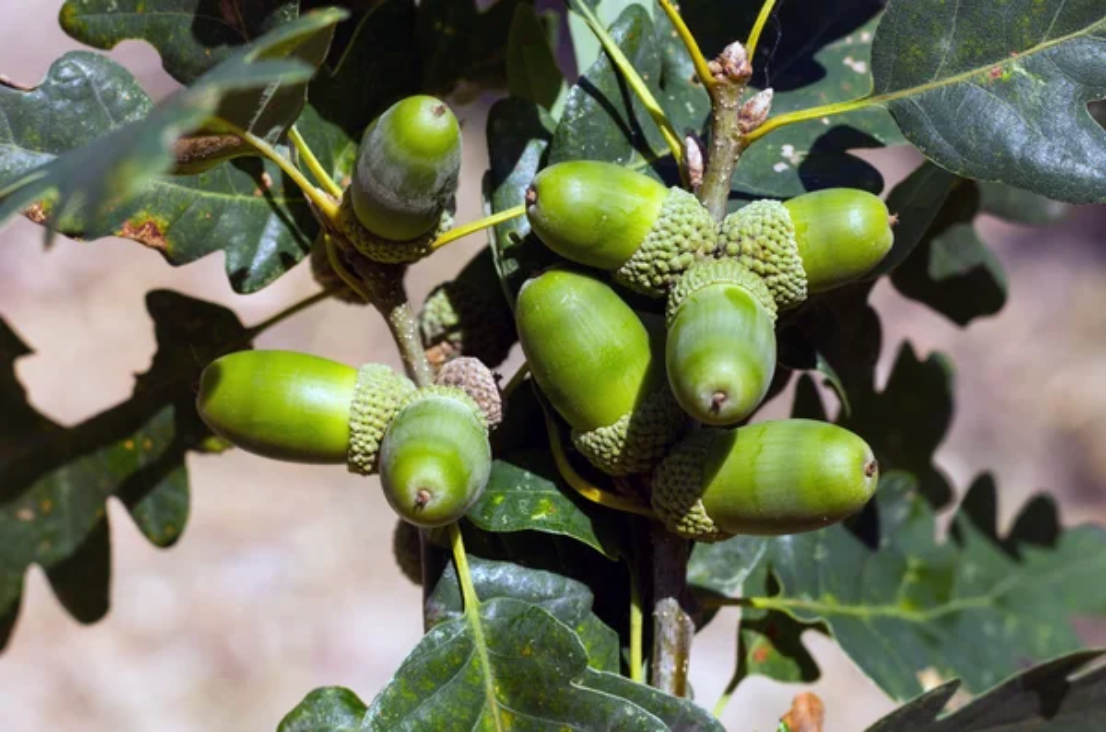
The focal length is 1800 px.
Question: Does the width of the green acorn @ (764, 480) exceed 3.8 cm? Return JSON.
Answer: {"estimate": false}

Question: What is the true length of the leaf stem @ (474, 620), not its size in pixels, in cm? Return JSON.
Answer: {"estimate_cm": 3.0}

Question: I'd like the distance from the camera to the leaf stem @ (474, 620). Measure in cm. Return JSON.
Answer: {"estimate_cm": 25.7}

